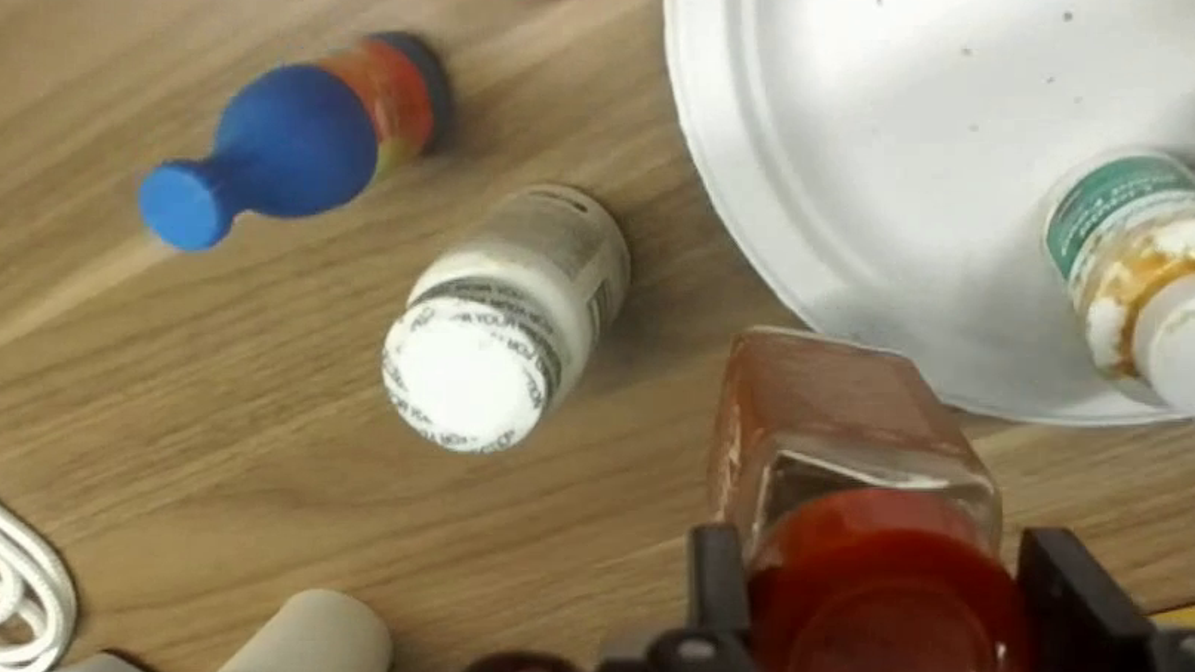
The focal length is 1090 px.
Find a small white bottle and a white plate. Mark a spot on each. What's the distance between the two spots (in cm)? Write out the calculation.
Small white bottle: at (514, 304), depth: about 24.7 cm
White plate: at (929, 49), depth: about 27.7 cm
Difference across the image: about 12.2 cm
Depth difference = 27.7 - 24.7 = 3.0 cm
Distance = sqrt(difference across the image^2 + depth difference^2) = sqrt(12.2^2 + 3.0^2) = 12.6 cm
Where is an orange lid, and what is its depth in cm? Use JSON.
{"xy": [890, 607], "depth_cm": 15.3}
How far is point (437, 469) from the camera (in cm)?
36.8
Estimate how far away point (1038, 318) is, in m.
0.303
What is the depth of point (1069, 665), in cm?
14.7
